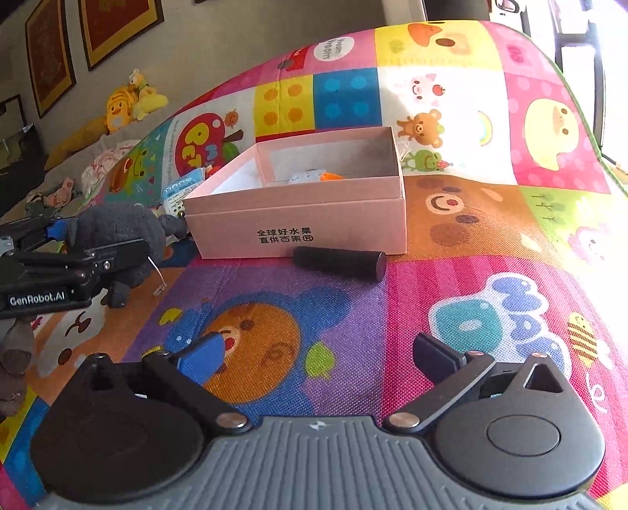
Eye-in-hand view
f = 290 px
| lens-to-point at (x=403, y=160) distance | 39.7 cm. |
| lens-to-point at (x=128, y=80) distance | 115.9 cm. |
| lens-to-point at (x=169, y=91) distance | 118.1 cm. |
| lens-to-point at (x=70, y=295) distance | 10.8 cm. |
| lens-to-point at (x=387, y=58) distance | 35.6 cm. |
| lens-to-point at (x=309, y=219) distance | 23.3 cm. |
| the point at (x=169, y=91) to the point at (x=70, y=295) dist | 154.7 cm. |
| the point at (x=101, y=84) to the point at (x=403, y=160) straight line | 192.6 cm. |
